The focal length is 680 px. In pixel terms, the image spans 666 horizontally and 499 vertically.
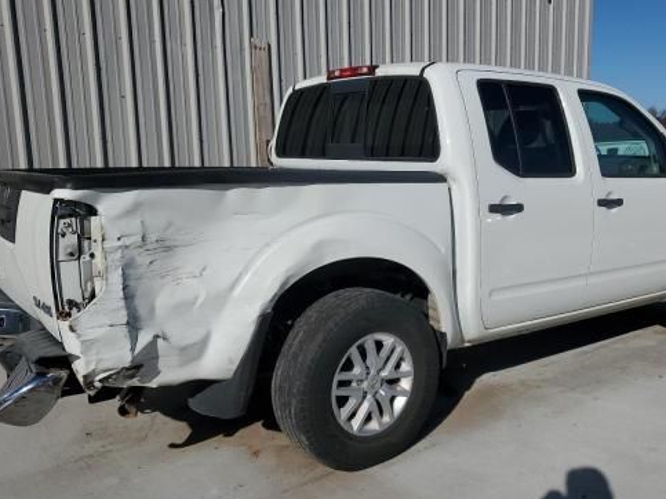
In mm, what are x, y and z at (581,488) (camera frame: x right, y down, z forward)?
(1129, 1088, 3001)

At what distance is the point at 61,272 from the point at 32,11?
14.1 ft

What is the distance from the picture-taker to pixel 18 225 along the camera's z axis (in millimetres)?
2973

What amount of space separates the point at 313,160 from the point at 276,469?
195cm

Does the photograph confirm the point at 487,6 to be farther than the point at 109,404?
Yes

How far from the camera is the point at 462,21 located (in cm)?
895

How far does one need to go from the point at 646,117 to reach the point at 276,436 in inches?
125

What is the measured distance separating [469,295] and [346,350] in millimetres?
834

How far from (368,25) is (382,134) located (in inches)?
182

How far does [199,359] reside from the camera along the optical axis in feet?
9.10

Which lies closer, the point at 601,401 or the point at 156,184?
the point at 156,184

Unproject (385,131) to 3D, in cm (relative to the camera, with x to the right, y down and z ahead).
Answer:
(30, -67, 384)

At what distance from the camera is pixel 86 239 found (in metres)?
2.53

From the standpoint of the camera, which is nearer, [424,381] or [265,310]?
[265,310]

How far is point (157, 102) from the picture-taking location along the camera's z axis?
6598 millimetres

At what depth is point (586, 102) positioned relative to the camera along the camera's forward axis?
13.5ft

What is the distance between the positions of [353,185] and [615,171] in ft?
6.70

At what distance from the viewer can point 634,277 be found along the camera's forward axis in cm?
436

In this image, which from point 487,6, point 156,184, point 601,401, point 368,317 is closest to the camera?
point 156,184

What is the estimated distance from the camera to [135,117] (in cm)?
648

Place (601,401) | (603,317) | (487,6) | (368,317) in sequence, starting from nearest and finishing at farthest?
1. (368,317)
2. (601,401)
3. (603,317)
4. (487,6)

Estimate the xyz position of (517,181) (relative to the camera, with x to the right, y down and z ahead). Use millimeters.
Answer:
(994, -367, 3603)

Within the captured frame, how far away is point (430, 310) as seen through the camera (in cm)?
350
